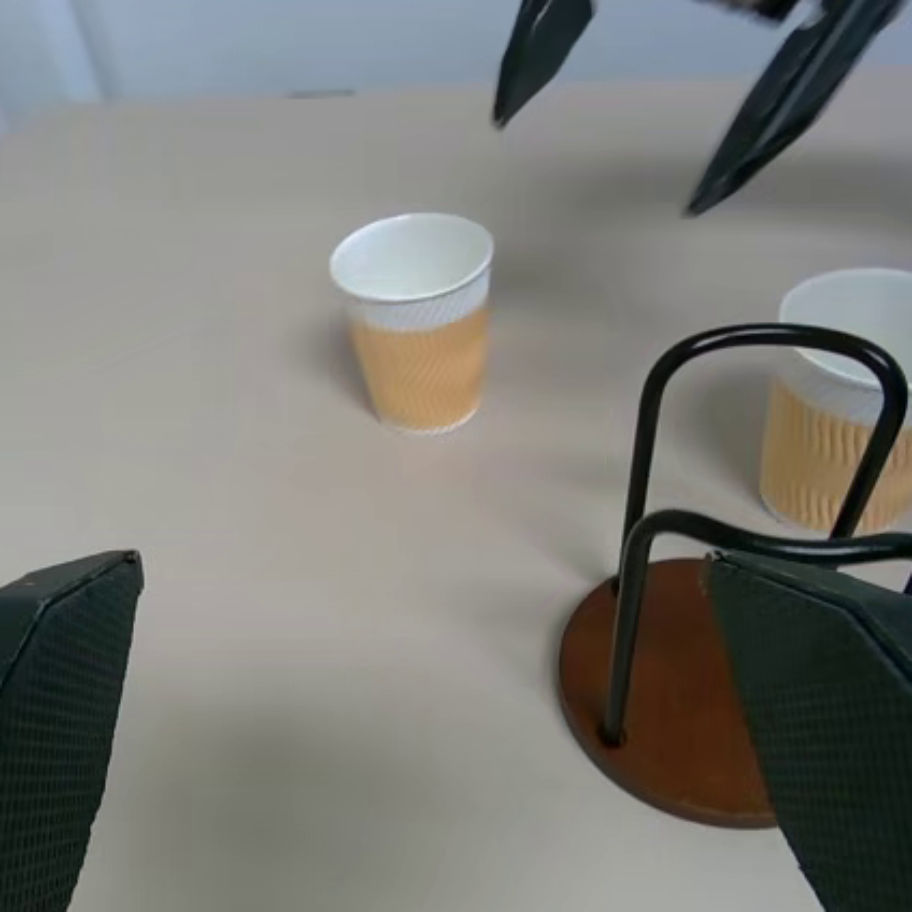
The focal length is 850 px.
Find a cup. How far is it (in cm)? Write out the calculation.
Location: (411, 274)
Edges: (400, 430), (414, 213)
Size in pixels = √((414 − 400)² + (430 − 213)²) = 217 px
Actual size ≈ 10.0 cm
Depth = focal length × actual size / size in pixels = 850 × 10.0 / 217 = 39.2 cm
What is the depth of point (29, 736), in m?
0.07
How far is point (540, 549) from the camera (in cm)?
35.0
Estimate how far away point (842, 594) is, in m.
0.08
